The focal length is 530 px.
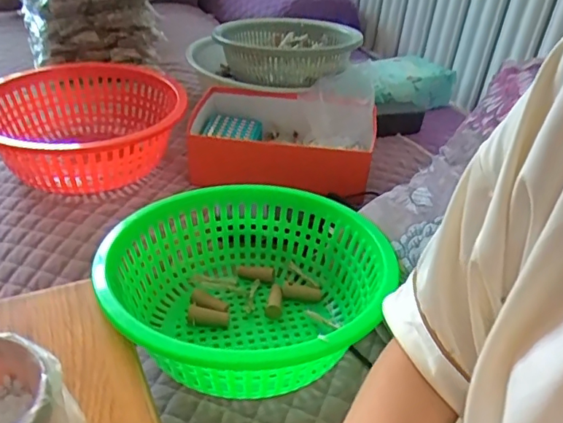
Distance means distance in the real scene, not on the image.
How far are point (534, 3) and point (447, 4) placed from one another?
0.277m

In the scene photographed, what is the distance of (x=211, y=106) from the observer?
97.2cm

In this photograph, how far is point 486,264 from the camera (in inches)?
11.96

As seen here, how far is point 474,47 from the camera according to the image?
1292 mm

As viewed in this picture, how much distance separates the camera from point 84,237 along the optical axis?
0.745m

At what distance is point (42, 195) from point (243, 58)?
1.448 feet

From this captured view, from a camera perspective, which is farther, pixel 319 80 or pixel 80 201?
pixel 319 80

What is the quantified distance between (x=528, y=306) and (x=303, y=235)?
1.548 ft

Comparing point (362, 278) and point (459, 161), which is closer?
point (362, 278)

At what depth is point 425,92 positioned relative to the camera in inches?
45.94

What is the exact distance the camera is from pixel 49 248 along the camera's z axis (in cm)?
73.9

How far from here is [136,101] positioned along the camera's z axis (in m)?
1.002

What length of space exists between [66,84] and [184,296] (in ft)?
1.747

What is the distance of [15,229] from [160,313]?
0.267 meters

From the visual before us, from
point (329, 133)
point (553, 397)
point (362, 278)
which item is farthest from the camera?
point (329, 133)

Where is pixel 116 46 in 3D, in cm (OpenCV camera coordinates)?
(-37.5, -37.5, 121.2)

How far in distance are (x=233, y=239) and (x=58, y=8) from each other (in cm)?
69.1

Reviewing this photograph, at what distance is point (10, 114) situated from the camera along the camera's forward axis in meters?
0.906

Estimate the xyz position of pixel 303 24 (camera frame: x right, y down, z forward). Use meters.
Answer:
(0.047, -0.412, 1.174)

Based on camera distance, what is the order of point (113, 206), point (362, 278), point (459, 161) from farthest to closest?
point (113, 206) → point (459, 161) → point (362, 278)

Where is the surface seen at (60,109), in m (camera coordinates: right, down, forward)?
(-0.419, -0.194, 1.009)

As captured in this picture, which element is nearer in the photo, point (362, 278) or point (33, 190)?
point (362, 278)

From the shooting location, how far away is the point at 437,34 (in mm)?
1406
